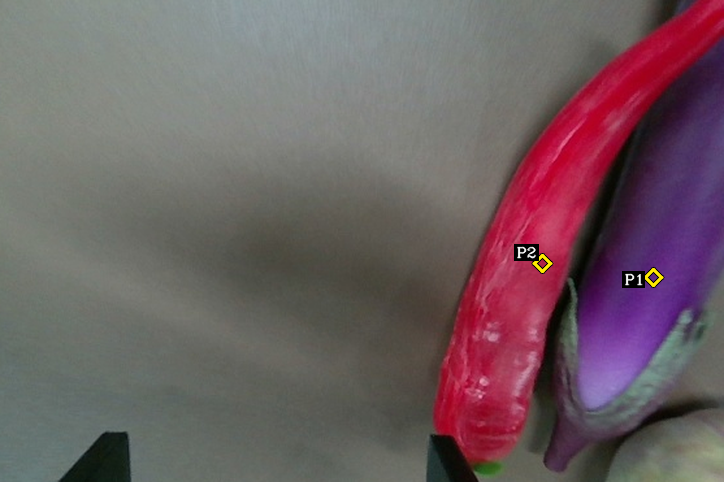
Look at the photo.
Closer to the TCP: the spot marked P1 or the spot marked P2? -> The spot marked P2.
